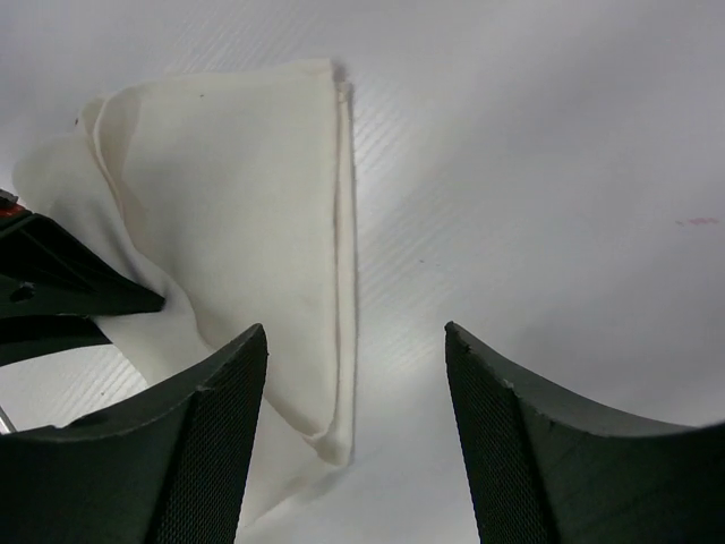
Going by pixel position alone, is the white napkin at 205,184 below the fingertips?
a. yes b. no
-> b
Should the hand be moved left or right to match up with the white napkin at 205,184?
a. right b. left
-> b
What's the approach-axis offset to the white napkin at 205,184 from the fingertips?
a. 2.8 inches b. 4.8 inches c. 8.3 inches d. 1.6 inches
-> b
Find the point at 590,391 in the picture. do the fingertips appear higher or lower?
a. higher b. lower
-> a
